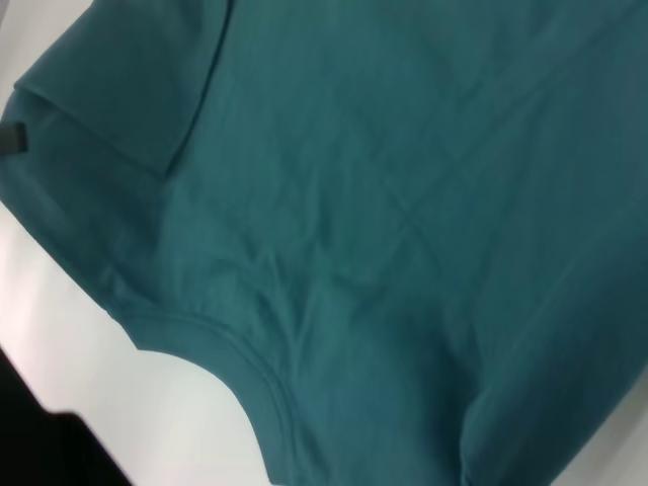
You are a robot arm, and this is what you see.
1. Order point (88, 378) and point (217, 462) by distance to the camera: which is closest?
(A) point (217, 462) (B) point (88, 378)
(A) point (217, 462)
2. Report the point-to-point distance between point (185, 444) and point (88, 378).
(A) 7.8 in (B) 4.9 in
(B) 4.9 in
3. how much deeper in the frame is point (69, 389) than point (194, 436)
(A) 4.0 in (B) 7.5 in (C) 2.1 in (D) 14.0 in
(A) 4.0 in
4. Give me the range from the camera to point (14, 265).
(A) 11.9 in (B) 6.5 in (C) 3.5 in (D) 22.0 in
(D) 22.0 in
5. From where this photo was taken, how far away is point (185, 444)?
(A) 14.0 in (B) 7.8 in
(A) 14.0 in
